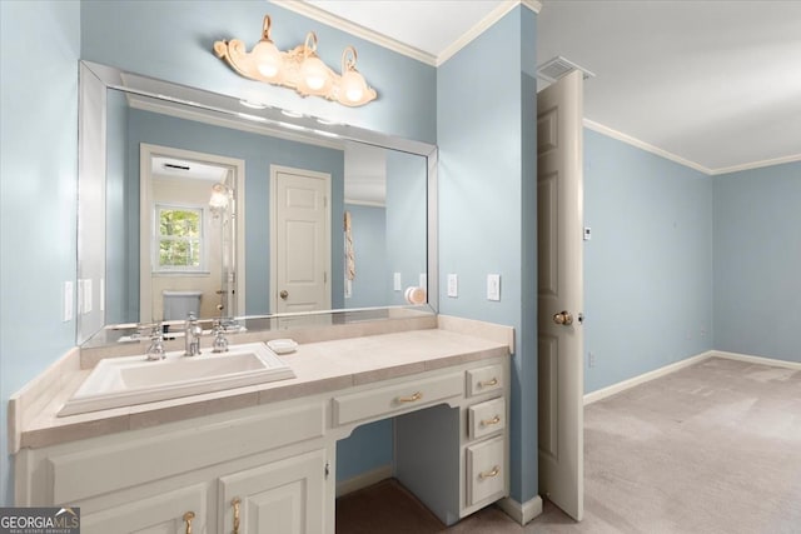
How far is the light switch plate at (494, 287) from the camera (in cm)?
177.4
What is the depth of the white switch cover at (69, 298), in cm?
113.4
